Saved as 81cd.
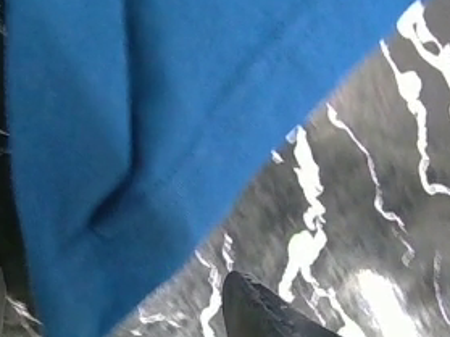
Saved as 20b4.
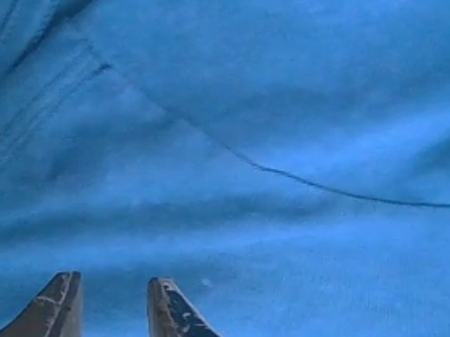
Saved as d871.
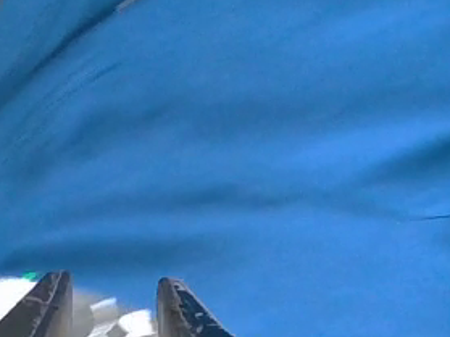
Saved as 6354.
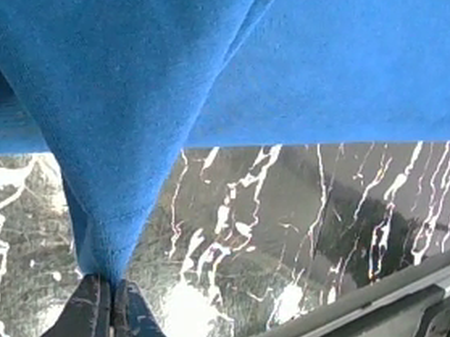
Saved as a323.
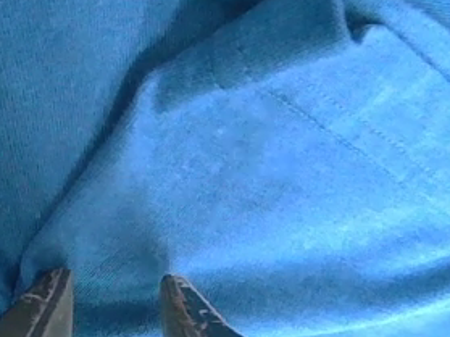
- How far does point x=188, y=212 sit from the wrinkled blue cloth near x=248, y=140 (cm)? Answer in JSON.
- {"result_cm": 2.1}
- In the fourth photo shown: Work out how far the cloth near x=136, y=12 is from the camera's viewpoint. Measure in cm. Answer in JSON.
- {"result_cm": 18.6}
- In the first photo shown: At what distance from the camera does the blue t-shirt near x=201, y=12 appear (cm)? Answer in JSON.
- {"result_cm": 15.2}
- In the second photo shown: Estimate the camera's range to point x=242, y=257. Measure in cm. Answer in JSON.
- {"result_cm": 20.6}
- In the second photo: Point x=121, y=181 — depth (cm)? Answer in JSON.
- {"result_cm": 17.9}
